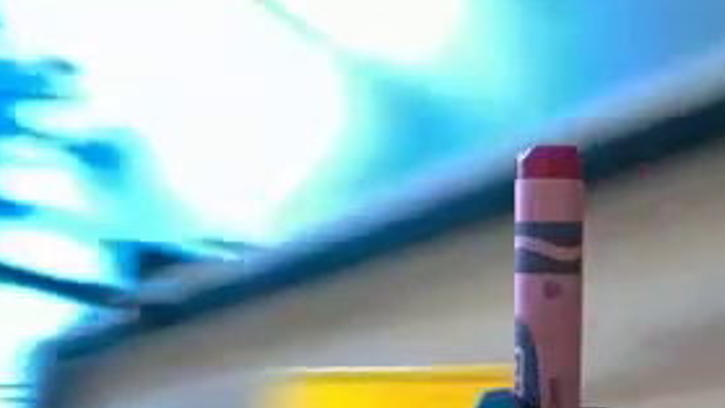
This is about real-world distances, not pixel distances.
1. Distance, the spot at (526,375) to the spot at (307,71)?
1849 mm.
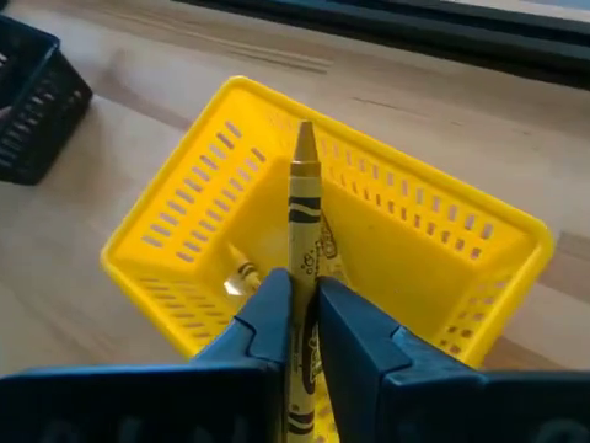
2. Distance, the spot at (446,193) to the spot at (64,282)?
243 mm.
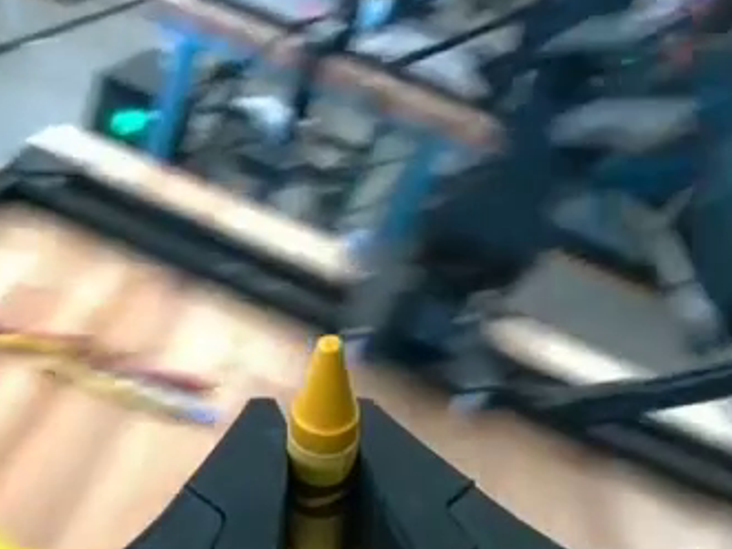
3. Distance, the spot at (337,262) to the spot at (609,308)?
3034 mm.
